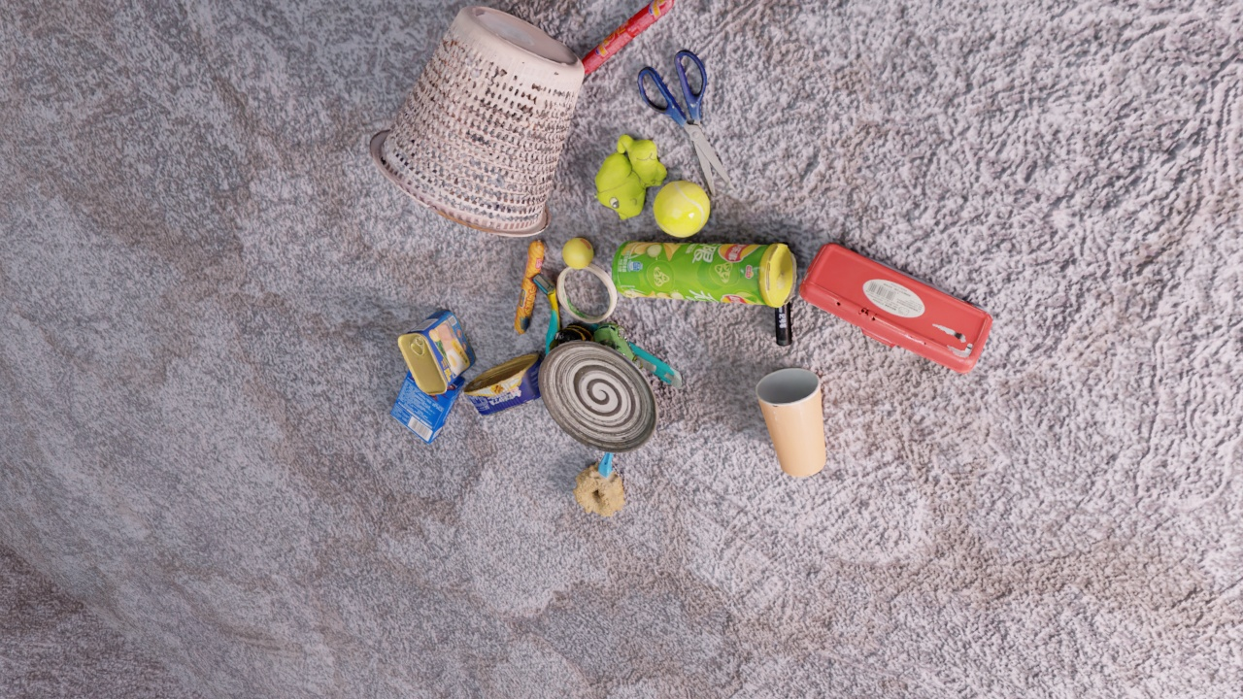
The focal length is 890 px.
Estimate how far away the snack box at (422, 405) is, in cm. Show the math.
Edges: (459, 376), (423, 441)
Real span parallel to the image plane ~ 11.9 cm
Apparent span = sqrt((459 - 423)**2 + (441 - 376)**2) = 74 px
Distance = focal length * real span / apparent span = 890 * 11.9 / 74 = 143.1 cm
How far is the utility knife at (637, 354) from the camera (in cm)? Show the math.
Edges: (591, 326), (683, 382)
Real span parallel to the image plane ~ 14.6 cm
Apparent span = sqrt((683 - 591)**2 + (382 - 326)**2) = 108 px
Distance = focal length * real span / apparent span = 890 * 14.6 / 108 = 120.3 cm
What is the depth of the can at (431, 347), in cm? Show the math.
Edges: (420, 323), (452, 384)
Real span parallel to the image plane ~ 10.2 cm
Apparent span = sqrt((452 - 420)**2 + (384 - 323)**2) = 69 px
Distance = focal length * real span / apparent span = 890 * 10.2 / 69 = 131.6 cm
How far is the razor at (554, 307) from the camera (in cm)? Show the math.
Edges: (536, 274), (549, 351)
Real span parallel to the image plane ~ 10.8 cm
Apparent span = sqrt((549 - 536)**2 + (351 - 274)**2) = 78 px
Distance = focal length * real span / apparent span = 890 * 10.8 / 78 = 123.2 cm
